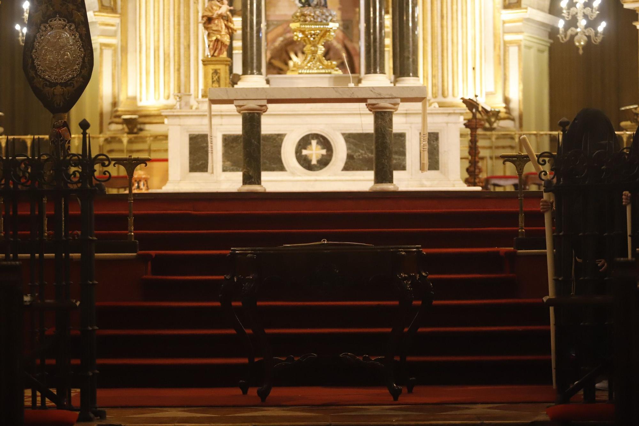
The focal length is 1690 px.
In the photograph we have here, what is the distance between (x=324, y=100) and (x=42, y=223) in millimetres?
10036

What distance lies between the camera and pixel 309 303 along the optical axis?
11.4m

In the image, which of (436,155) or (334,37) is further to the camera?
(334,37)

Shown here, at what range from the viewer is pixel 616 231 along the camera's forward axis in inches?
303

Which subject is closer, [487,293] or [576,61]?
[487,293]

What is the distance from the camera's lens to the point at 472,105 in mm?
22267

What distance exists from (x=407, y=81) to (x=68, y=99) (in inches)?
209

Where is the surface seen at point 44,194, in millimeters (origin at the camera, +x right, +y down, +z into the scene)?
(-1319, -90, 8114)

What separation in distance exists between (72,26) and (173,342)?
16.7 feet

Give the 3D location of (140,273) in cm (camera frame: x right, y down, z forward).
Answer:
(-127, 43, 1198)

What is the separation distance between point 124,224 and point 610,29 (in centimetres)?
1634

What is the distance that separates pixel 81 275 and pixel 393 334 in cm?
188

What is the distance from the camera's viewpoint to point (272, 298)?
11.7 m

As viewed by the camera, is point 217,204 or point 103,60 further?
point 103,60

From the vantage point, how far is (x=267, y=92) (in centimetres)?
1776

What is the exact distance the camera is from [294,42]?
2659 cm

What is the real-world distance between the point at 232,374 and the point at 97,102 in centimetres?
1770

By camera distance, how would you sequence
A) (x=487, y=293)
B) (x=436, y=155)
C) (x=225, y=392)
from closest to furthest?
(x=225, y=392) → (x=487, y=293) → (x=436, y=155)

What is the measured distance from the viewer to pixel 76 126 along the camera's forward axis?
27562 millimetres

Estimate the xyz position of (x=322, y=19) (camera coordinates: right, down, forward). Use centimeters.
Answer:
(3, -234, 2049)

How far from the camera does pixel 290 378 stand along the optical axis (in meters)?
10.3

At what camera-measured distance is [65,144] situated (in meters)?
9.27

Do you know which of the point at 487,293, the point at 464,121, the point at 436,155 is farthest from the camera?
the point at 464,121
